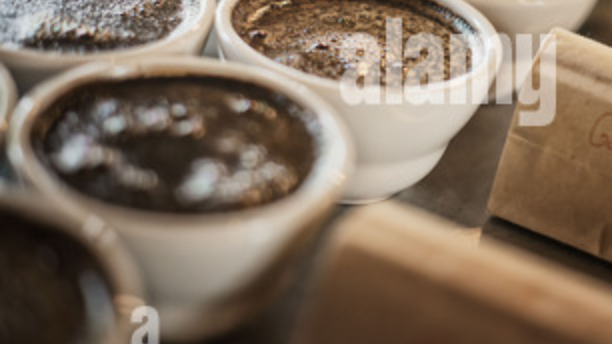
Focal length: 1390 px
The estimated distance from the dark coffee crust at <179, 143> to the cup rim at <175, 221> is 0.043 m.
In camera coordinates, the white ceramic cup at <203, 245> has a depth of 0.379 m.
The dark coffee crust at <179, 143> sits 0.417 m from the camera.
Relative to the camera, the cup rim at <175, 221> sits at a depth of 0.380 m.
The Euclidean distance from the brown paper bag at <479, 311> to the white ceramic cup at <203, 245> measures 0.079 m.
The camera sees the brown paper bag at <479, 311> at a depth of 0.358 m.
